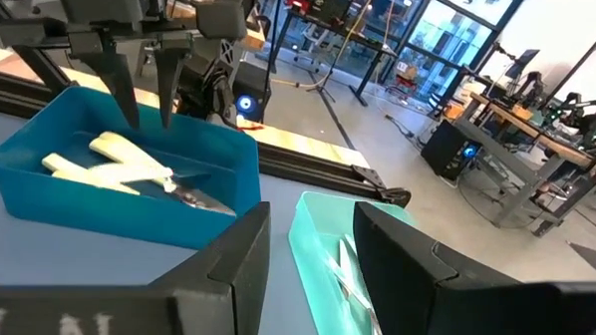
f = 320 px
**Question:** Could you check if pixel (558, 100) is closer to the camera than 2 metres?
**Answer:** Nope.

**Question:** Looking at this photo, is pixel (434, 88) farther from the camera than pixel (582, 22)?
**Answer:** Yep.

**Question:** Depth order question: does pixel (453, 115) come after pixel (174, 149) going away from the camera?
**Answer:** Yep.

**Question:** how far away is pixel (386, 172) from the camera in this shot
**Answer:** 2.91 metres.

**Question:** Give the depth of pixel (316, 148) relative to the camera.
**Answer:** 0.71 metres.

